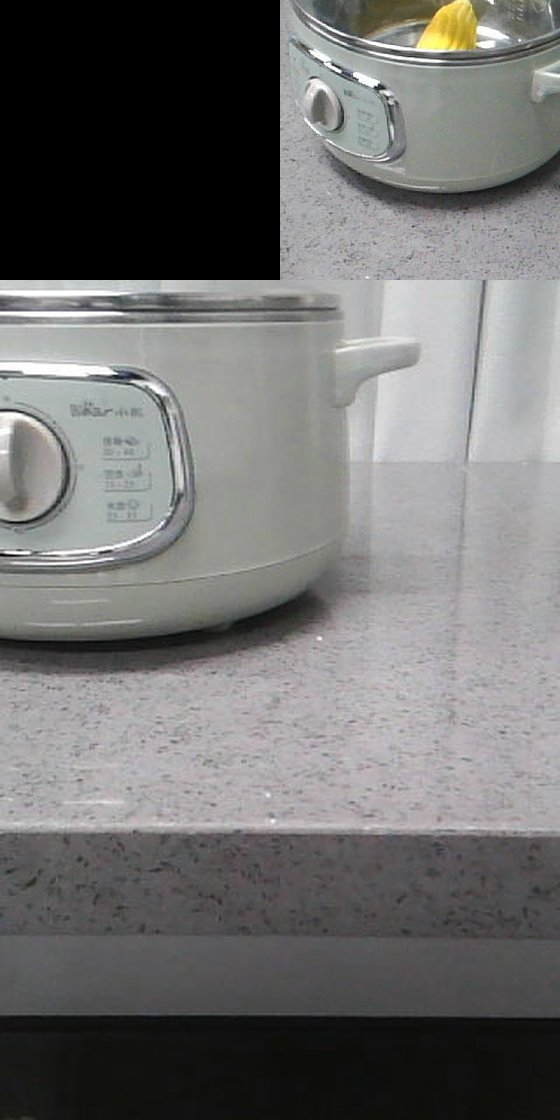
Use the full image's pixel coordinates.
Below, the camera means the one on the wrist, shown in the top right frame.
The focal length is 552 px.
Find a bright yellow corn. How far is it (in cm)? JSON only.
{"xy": [449, 26], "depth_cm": 48.0}
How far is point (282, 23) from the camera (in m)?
0.65
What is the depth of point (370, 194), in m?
0.46
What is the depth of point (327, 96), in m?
0.39
